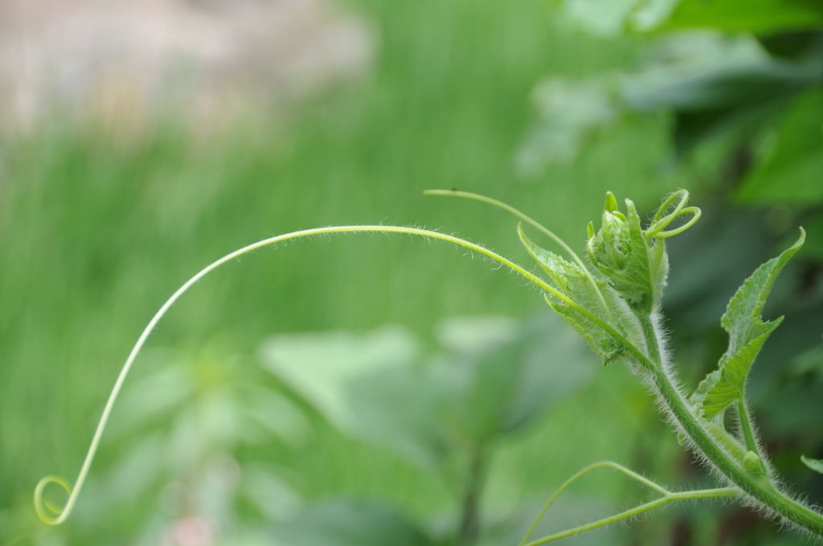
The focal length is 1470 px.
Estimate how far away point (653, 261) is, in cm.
32.6
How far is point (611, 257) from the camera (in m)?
0.326
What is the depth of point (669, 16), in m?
0.480
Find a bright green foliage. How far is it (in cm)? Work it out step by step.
Position in the image: (743, 337)
Opposite edges: (707, 417), (800, 229)
Size in the image = √((800 − 707)² + (417 − 229)²) = 210 px
Physical size ≈ 4.7 cm
Distance from the camera = focal length × physical size ÷ size in the image = 1470 × 4.7 ÷ 210 = 32.9 cm
